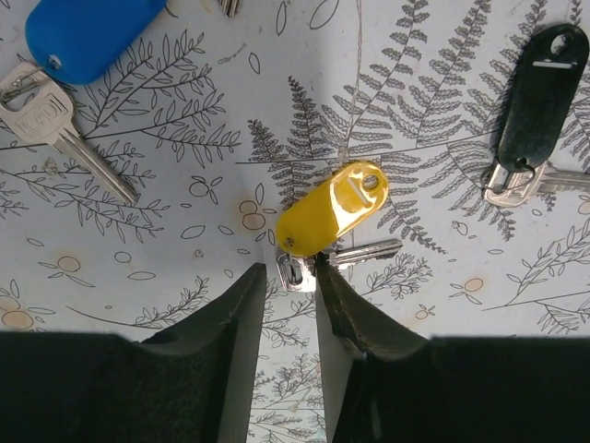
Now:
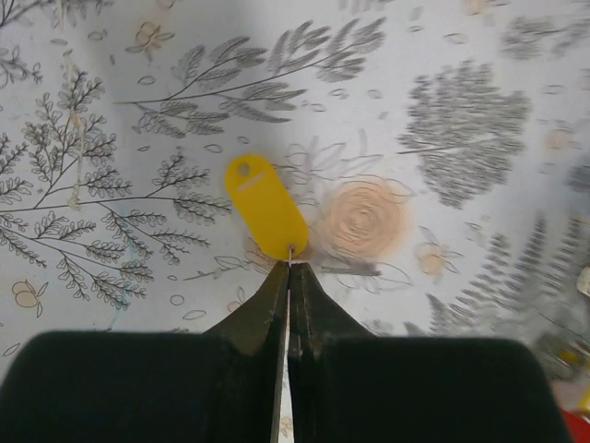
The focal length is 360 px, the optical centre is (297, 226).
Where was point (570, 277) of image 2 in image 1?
out of view
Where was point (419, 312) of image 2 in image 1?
out of view
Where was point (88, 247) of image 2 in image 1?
[290, 429]
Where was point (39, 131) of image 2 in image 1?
[288, 371]
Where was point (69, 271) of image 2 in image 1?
[269, 439]
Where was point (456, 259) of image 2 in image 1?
out of view
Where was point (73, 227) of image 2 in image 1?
[285, 419]
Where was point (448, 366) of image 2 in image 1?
on the gripper
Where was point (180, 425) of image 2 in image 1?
on the gripper
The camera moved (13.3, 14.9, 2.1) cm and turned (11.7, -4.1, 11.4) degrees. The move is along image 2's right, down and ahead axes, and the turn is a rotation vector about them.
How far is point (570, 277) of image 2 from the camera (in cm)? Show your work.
Same point in image 1: out of view, so can't triangulate
Depth: about 18.5 cm
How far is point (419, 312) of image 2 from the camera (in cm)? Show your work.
Same point in image 1: out of view, so can't triangulate
Depth: about 18.4 cm
